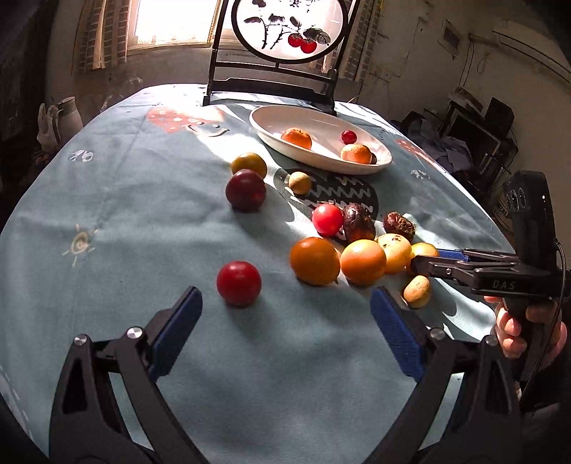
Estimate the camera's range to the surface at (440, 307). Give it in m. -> 0.171 m
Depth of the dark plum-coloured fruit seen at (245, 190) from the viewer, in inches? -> 7.7 in
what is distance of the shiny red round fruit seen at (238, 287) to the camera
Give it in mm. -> 129 mm
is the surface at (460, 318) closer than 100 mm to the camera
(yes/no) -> no
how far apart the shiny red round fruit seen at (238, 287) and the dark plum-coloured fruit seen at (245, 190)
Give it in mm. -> 97 mm
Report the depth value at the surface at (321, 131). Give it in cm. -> 42.3 cm
